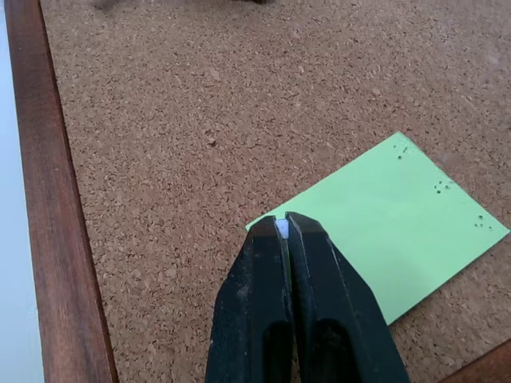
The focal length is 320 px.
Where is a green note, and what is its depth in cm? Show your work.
Location: (402, 221)
Edge pixels: (334, 173), (448, 278)
Size in the image = sqrt((448 - 334)**2 + (278 - 173)**2) = 155 px
Physical size ~ 5.1 cm
Distance from the camera = focal length * physical size / size in the image = 320 * 5.1 / 155 = 10.5 cm
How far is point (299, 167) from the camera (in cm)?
12.3
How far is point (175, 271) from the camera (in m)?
0.104
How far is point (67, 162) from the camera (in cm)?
12.3
